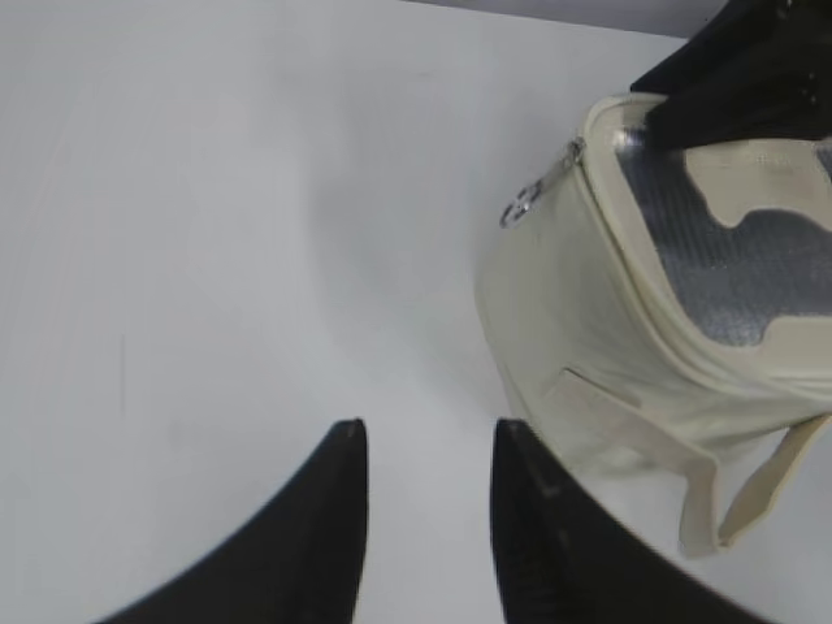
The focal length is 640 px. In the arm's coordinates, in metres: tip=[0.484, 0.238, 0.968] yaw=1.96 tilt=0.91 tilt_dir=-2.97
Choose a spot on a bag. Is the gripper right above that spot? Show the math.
Bag: pixel (585, 338)
Going straight down, the gripper lands at: (302, 579)
Error right in the image ≈ 0.103 m
Error up in the image ≈ 0.090 m
Image right, in the arm's axes = (cos(yaw), sin(yaw)) = (cos(1.96), sin(1.96)) = (-0.379, 0.925)
Image up, in the arm's axes = (-sin(yaw), cos(yaw)) = (-0.925, -0.379)
Move = error right * image right + error up * image up = 0.103 * (-0.379, 0.925) + 0.090 * (-0.925, -0.379) = (-0.122, 0.061) m
Target = tip + move = (0.484, 0.238) + (-0.122, 0.061) = (0.362, 0.299) m
Distance to move = sqrt((-0.122)^2 + 0.061^2) = 0.136 m
Lined up (within 0.02 m)? 0.136 >= 0.02, so no
